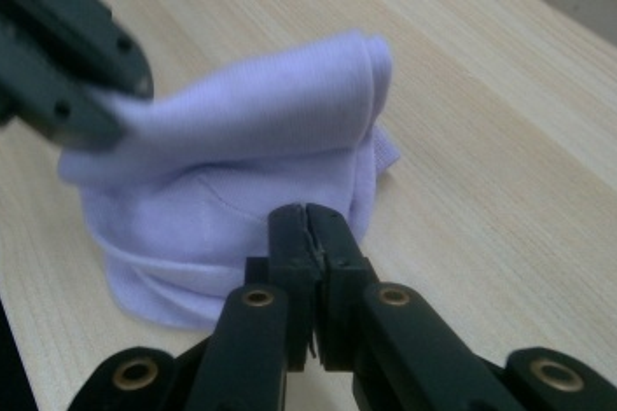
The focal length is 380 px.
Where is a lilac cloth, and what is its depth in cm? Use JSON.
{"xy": [165, 212], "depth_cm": 11.7}
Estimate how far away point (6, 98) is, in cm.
6.8
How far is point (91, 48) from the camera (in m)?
0.07
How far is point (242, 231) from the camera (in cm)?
9.8
